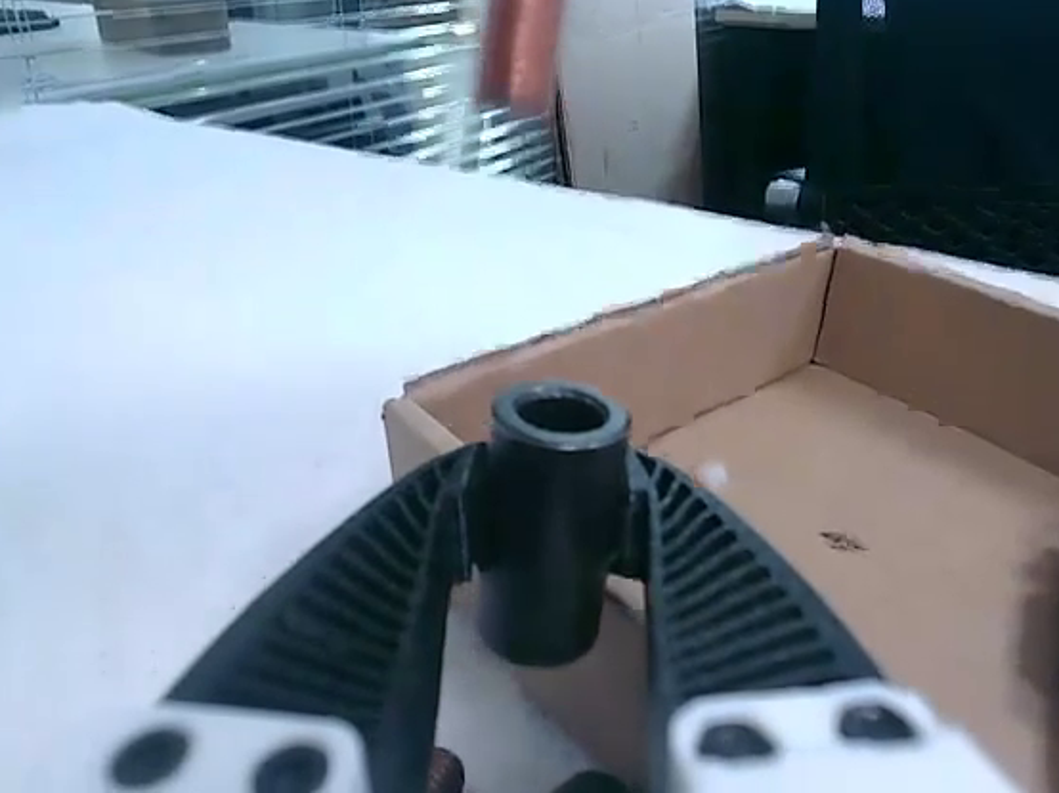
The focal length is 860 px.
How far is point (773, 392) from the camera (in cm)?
24.4
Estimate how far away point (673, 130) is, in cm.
118.6
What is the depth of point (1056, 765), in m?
0.141
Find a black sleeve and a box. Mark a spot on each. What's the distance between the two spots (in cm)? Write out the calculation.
Black sleeve: pixel (557, 516), depth ≈ 11.2 cm
Box: pixel (916, 356), depth ≈ 23.1 cm
Offset in the image plane ≈ 9.3 cm
Depth offset = 23.1 - 11.2 = 11.9 cm
Distance = √(offset in the image plane² + depth offset²) = √(9.3² + 11.9²) = 15.1 cm
